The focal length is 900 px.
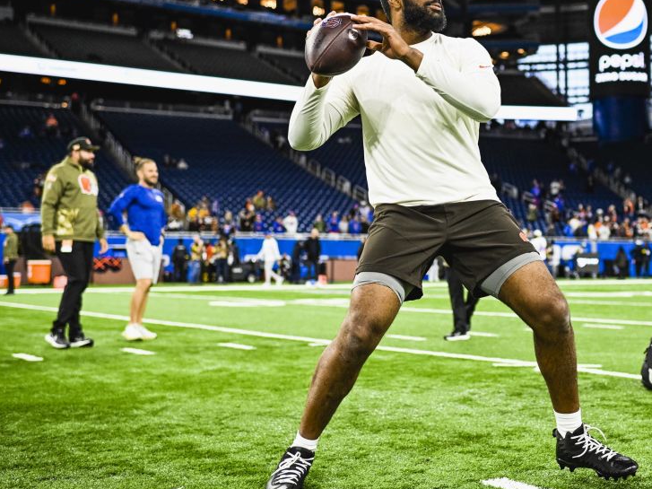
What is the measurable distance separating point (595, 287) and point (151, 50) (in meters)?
25.7

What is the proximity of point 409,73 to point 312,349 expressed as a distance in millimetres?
5324

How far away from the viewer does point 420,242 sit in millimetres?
3451

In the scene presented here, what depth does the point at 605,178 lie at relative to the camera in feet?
147

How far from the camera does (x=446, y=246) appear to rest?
3524 mm

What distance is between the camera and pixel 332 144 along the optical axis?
42796mm

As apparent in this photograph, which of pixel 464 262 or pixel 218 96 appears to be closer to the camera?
pixel 464 262

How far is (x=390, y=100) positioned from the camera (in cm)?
355

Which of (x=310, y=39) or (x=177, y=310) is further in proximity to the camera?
(x=177, y=310)

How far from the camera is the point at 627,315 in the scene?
41.6 ft

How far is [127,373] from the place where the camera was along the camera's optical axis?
6935 millimetres

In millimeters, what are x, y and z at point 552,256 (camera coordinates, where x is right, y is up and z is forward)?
(7812, -405, 30482)

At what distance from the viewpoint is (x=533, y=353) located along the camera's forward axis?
792cm

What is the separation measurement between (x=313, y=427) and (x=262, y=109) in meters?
41.8

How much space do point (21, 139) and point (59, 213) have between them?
27.7 m

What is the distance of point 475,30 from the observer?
50295 millimetres

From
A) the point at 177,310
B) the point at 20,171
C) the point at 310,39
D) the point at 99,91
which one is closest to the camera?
the point at 310,39

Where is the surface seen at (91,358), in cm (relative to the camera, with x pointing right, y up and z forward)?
(-200, -97, 793)

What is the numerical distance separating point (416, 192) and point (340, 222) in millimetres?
29702

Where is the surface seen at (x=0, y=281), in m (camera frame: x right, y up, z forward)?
(-8.57, -0.96, 24.60)

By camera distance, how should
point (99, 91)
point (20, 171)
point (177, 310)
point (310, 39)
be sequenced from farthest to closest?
point (99, 91)
point (20, 171)
point (177, 310)
point (310, 39)

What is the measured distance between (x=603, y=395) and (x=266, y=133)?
122ft
